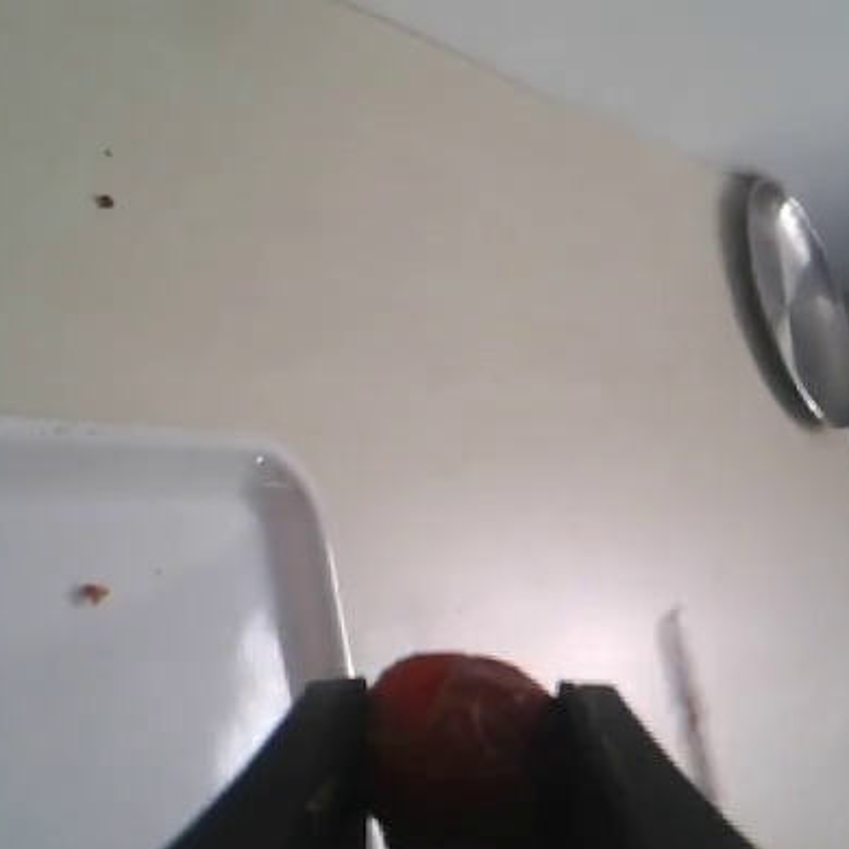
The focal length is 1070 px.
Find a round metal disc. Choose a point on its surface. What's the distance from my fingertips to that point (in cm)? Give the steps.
Where the fingertips would meet: pixel (473, 758), depth ≈ 12.0 cm
Round metal disc: pixel (802, 305), depth ≈ 85.1 cm
Ahead = object depth − fingertip depth = 85.1 − 12.0 = 73.1 cm
Right of the fingertips ≈ 27.0 cm
Down from the fingertips ≈ -16.4 cm
Distance = √(ahead² + right² + down²) = √(73.1² + 27.0² + (-16.4)²) = 79.6 cm
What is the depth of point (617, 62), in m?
0.569
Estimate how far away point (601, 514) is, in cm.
51.6
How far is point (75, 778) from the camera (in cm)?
26.5
